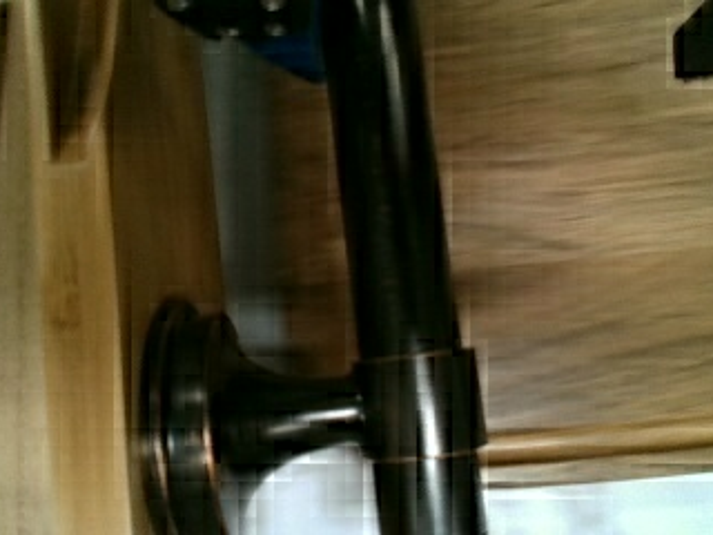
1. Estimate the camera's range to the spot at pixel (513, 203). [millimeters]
~215 millimeters
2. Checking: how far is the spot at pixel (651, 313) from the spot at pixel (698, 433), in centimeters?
~3.9 centimeters
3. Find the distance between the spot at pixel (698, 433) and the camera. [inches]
~8.2 inches
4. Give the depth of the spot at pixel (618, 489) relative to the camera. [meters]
~0.218 meters
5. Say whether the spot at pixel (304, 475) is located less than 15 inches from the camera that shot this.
Yep
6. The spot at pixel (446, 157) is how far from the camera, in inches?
~8.6 inches
